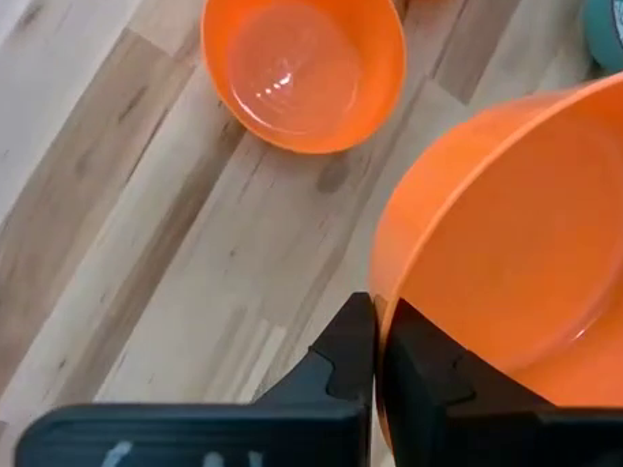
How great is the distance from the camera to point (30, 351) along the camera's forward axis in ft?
0.85

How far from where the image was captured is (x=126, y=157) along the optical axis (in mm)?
269

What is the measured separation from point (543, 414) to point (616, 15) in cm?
42.0

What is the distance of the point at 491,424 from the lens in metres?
0.05

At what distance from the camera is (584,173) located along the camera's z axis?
13.0 centimetres

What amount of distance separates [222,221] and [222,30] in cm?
11.4

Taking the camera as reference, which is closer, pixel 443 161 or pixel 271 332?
pixel 443 161

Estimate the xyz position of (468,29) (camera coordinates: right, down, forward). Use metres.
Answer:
(0.122, -0.158, 0.336)

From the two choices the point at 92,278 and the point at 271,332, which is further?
the point at 271,332

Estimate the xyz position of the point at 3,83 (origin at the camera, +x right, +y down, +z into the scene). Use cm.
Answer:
(-16.5, -8.1, 24.8)

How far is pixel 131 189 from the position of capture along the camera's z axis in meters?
0.27

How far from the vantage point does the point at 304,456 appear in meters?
0.04

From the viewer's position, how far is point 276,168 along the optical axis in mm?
297

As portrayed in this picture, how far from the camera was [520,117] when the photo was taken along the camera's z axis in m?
0.08

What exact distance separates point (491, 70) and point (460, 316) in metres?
0.27

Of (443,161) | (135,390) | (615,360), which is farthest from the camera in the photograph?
(135,390)

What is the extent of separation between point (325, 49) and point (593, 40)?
0.24 meters

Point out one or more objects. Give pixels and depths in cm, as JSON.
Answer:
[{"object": "bowl", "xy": [582, 237], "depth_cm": 14.1}]
